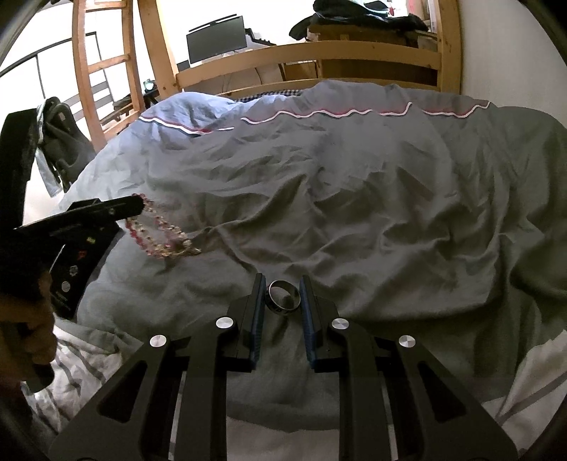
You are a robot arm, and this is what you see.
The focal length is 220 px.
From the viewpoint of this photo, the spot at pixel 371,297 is 5.5 inches away.
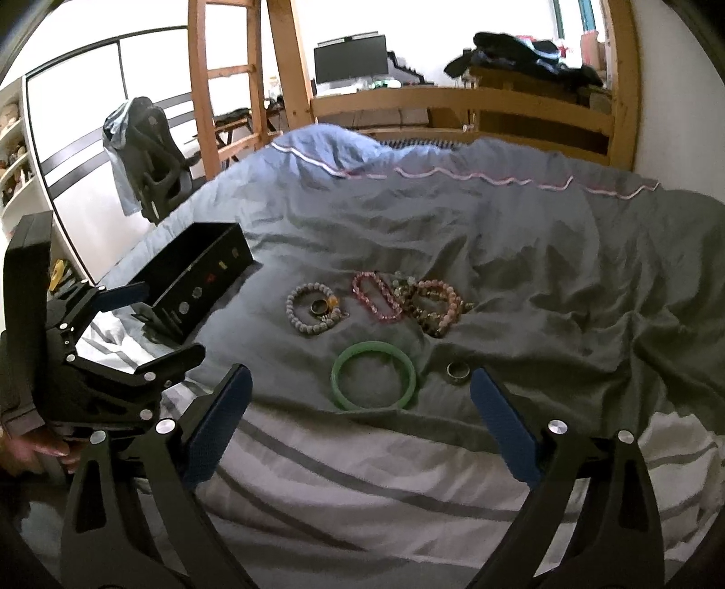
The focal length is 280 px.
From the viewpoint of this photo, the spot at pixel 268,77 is 67.5 inches away.
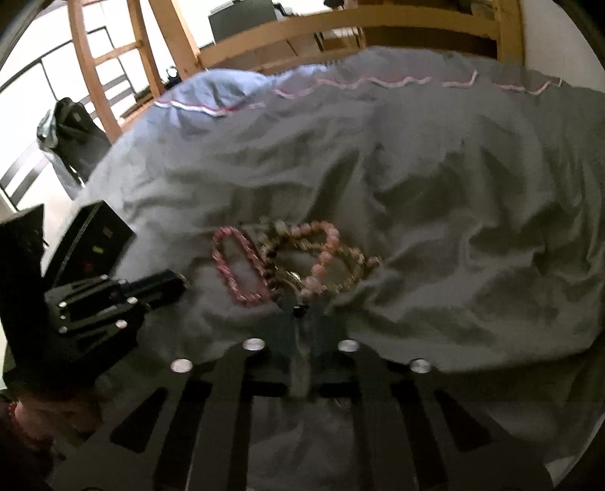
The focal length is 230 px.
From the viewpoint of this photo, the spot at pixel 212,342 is 5.5 inches away.
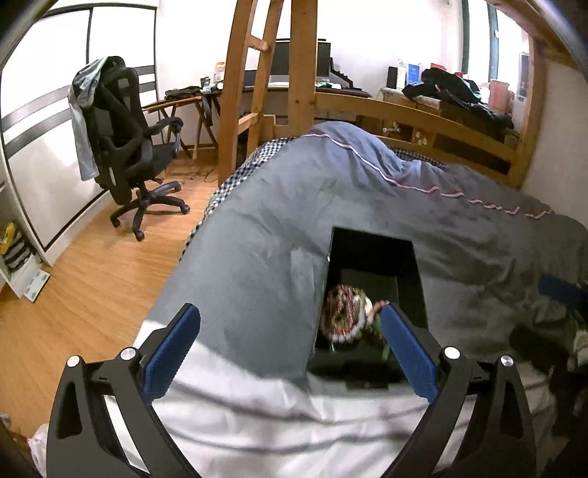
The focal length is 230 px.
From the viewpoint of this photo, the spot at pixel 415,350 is 2.9 inches away.
